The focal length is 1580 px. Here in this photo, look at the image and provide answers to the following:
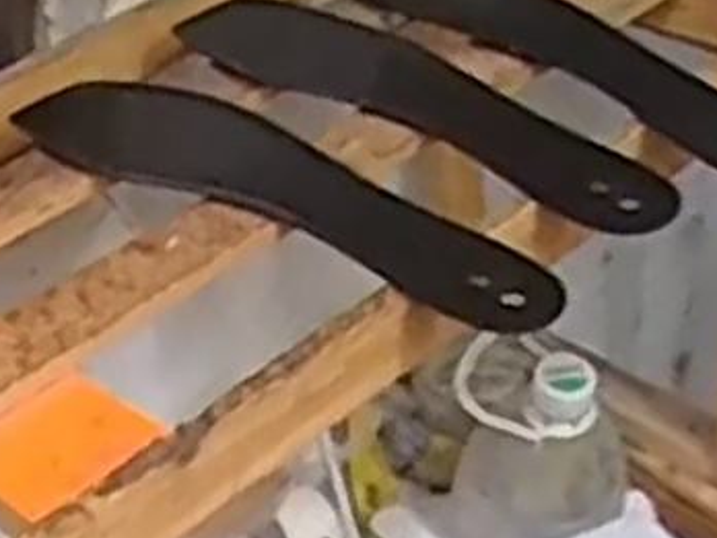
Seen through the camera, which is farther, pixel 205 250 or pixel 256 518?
pixel 256 518

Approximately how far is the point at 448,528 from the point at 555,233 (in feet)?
1.08

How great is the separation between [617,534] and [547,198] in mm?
243

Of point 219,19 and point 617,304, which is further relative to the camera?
point 617,304

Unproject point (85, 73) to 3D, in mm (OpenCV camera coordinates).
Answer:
(-135, -97, 771)

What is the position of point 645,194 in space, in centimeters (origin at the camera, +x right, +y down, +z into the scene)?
(11.6, -3.0, 65.0)

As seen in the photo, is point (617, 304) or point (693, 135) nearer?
point (693, 135)

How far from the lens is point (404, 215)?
2.095 feet

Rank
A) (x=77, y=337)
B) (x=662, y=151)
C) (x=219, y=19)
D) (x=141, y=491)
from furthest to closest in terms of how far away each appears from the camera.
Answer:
1. (x=219, y=19)
2. (x=662, y=151)
3. (x=77, y=337)
4. (x=141, y=491)

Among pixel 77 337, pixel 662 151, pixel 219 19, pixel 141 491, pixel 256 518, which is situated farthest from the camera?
pixel 256 518

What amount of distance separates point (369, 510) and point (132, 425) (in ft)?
1.41

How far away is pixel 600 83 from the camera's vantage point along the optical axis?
28.71 inches

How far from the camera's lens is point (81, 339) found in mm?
585

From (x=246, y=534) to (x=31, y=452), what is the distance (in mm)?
415

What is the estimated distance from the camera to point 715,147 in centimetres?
68.2

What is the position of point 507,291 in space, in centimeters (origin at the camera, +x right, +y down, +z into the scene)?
(5.7, 0.9, 60.4)

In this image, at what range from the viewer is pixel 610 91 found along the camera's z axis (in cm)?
72.2

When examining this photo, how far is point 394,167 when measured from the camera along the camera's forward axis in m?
0.68

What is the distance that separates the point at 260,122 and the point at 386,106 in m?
0.06

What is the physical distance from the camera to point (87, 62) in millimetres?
772

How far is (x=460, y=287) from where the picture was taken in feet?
1.98

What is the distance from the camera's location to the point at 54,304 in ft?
1.97

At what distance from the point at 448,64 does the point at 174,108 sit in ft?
0.43
